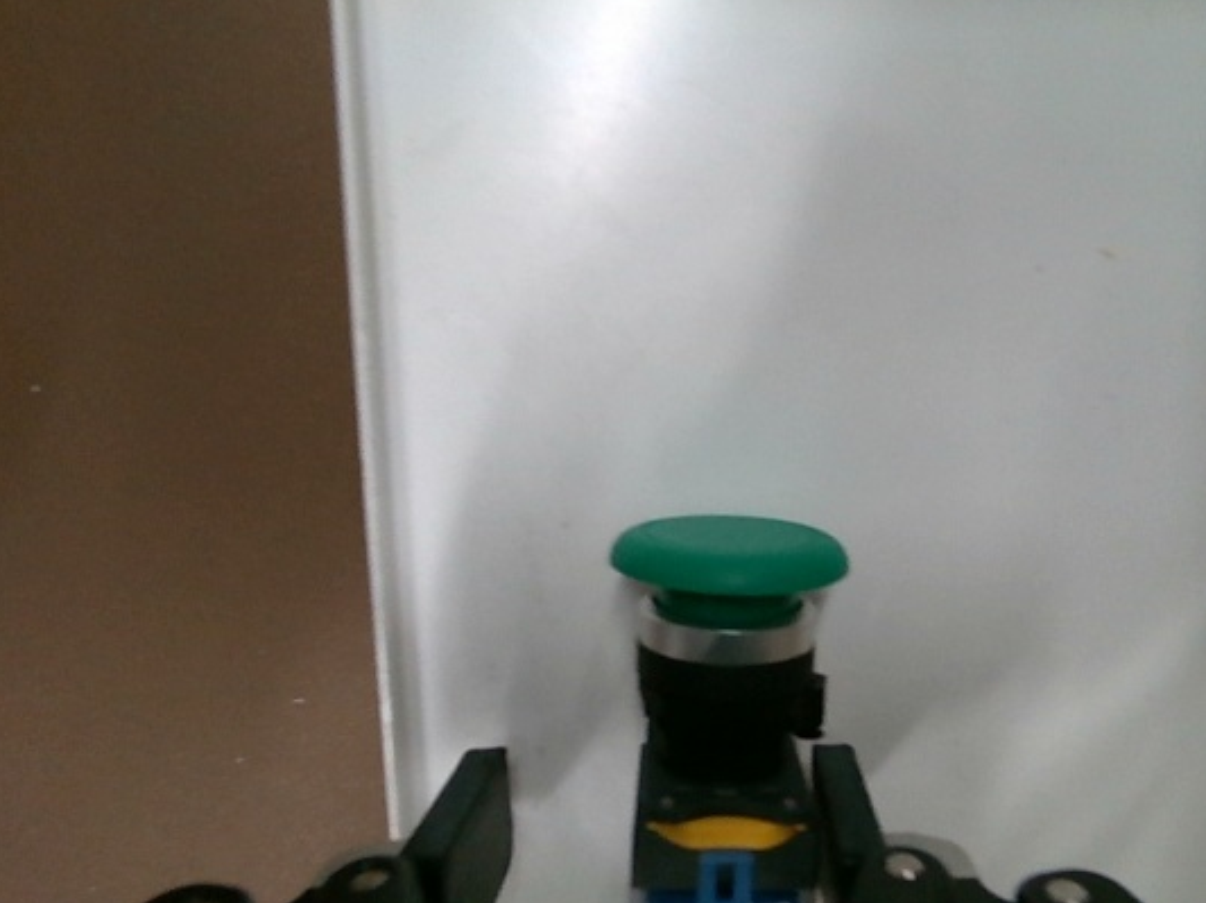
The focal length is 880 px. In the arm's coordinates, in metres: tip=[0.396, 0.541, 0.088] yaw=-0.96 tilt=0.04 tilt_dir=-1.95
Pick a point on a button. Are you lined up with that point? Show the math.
Button: at (720, 668)
Spot straight below the gripper: (658, 786)
Offset right in the picture ≈ 0.011 m
Offset up in the picture ≈ 0.031 m
Picture right, in the arm's axes = (cos(yaw), sin(yaw)) = (cos(-0.96), sin(-0.96)) = (0.574, -0.819)
Picture up, in the arm's axes = (-sin(yaw), cos(yaw)) = (0.819, 0.574)
Move = offset right * picture right + offset up * picture up = 0.011 * (0.574, -0.819) + 0.031 * (0.819, 0.574) = (0.032, 0.009) m
New position = tip + move = (0.396, 0.541) + (0.032, 0.009) = (0.428, 0.550) m
Length of the move = sqrt(0.032^2 + 0.009^2) = 0.033 m
Lined up (within 0.02 m)? 0.033 >= 0.02, so no
